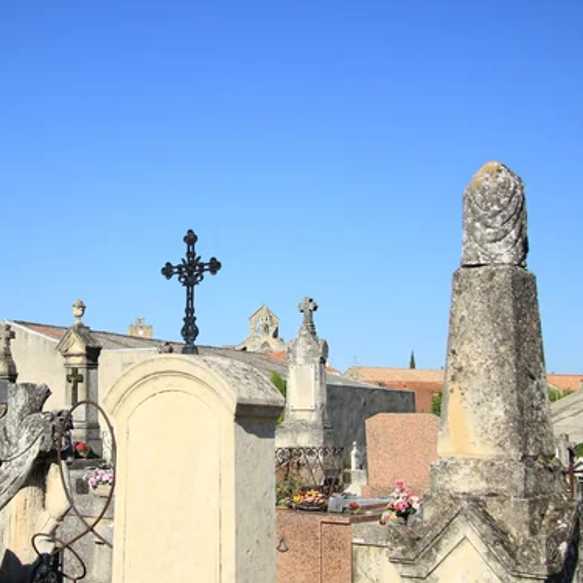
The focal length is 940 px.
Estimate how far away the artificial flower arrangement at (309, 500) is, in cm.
1047.7
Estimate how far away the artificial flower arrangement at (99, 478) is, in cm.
1148.4
